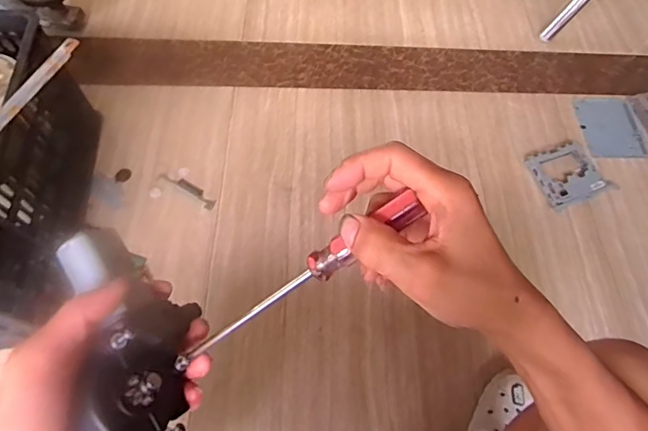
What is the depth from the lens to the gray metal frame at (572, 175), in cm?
98.8
